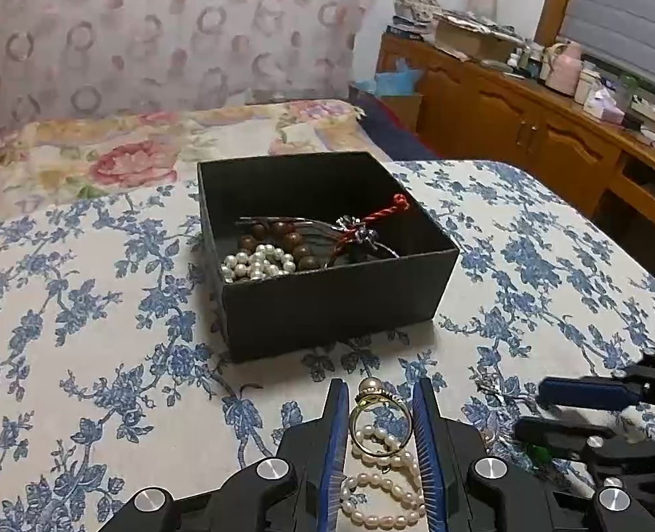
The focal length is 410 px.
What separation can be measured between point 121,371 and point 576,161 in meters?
1.46

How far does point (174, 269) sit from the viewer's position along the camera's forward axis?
0.26 metres

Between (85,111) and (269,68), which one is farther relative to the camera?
(269,68)

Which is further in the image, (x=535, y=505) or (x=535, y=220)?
(x=535, y=220)

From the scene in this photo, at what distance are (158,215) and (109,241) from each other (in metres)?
0.05

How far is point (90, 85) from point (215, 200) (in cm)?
188.8

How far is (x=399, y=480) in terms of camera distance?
165 millimetres

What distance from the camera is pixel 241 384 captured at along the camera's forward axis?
0.656 ft

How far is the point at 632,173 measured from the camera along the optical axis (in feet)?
3.46

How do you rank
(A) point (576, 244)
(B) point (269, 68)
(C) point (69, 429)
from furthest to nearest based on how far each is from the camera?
(B) point (269, 68), (A) point (576, 244), (C) point (69, 429)

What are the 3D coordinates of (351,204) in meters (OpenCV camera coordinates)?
(0.018, -0.048, 0.315)

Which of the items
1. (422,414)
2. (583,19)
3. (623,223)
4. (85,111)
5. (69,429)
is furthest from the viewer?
(85,111)

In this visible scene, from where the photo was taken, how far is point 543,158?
1.33 meters

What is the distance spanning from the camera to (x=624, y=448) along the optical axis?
124mm

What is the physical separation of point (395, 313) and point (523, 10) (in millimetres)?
2153

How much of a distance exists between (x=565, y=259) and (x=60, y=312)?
40.7 centimetres

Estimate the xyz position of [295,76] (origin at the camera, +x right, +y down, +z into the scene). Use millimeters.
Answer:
(-195, -1016, 2013)

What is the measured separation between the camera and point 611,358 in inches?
9.25

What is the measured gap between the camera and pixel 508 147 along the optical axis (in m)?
1.47

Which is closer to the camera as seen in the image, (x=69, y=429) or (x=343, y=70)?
(x=69, y=429)

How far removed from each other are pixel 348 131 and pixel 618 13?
140.2 centimetres

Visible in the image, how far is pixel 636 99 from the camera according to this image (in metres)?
1.25

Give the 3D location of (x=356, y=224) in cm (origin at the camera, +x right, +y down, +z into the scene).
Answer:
(1.7, -2.5, 24.4)
